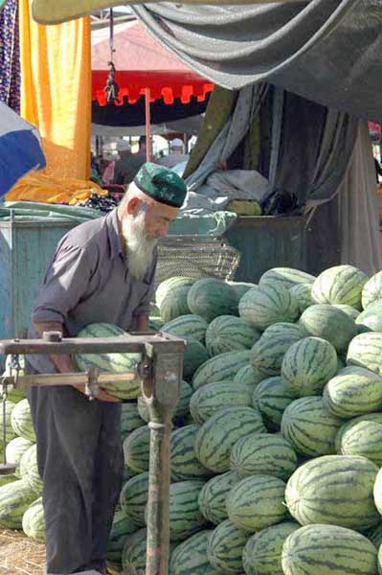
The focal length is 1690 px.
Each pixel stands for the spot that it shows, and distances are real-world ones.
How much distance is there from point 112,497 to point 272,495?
34.6 inches

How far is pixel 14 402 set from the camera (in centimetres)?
966

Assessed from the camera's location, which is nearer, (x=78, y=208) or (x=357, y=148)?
(x=78, y=208)

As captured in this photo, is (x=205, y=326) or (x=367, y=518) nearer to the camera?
(x=367, y=518)

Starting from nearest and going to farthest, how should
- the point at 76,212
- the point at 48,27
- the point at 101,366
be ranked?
the point at 101,366, the point at 76,212, the point at 48,27

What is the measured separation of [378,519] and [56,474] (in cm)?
141

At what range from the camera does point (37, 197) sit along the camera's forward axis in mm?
14266

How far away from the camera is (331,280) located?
8.73 meters

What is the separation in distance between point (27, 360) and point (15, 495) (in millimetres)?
1617

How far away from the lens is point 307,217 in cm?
1596

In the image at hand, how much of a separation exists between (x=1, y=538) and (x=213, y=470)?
1.51 m

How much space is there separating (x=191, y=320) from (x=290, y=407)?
1.61m

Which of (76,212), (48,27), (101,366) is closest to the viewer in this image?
(101,366)

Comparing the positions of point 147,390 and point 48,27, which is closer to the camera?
point 147,390

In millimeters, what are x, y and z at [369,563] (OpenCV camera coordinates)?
(679, 1054, 6439)

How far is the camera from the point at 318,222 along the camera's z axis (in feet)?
53.4

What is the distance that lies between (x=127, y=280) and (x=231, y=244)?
7.68 metres

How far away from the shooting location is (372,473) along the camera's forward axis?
6.79 m

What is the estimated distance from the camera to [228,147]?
645 inches

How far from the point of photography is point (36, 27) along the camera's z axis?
1555 cm

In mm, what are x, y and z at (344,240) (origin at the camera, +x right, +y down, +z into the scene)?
(1493, -462, 16450)

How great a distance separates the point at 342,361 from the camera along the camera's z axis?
7.95 m

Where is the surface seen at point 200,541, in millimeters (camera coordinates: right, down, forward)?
(42, 1112, 7385)
